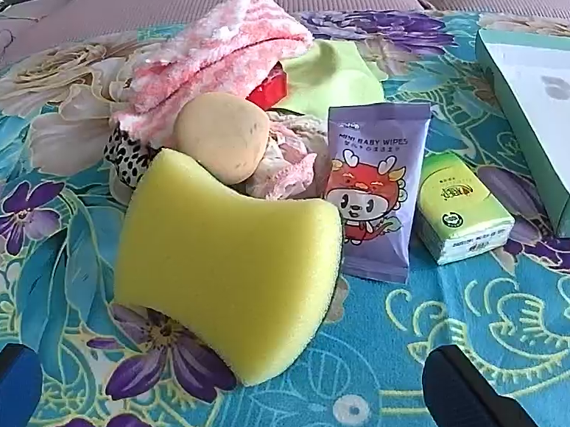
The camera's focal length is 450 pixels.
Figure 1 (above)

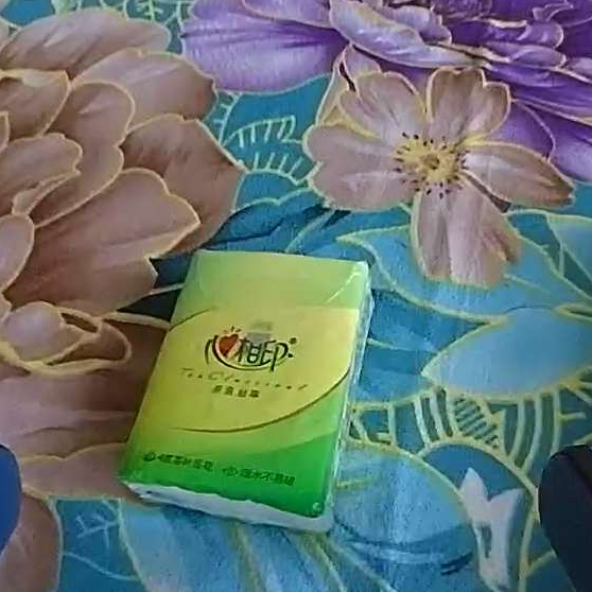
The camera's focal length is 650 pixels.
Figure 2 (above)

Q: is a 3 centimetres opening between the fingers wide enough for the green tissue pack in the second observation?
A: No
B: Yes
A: A: No
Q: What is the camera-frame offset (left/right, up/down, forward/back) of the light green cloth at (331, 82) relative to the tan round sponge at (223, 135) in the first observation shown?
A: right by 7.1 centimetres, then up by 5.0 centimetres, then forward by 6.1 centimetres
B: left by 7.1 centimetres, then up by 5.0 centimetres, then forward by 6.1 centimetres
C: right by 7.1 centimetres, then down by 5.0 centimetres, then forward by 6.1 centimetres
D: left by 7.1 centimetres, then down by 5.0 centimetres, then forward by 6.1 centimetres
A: A: right by 7.1 centimetres, then up by 5.0 centimetres, then forward by 6.1 centimetres
